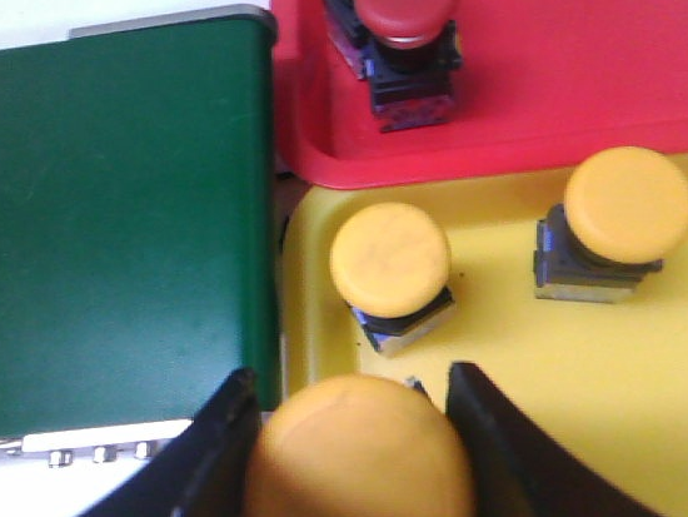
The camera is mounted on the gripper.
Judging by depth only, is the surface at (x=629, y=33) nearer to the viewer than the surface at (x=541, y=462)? no
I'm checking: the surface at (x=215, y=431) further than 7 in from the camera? no
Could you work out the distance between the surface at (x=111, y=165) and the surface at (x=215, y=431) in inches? 6.3
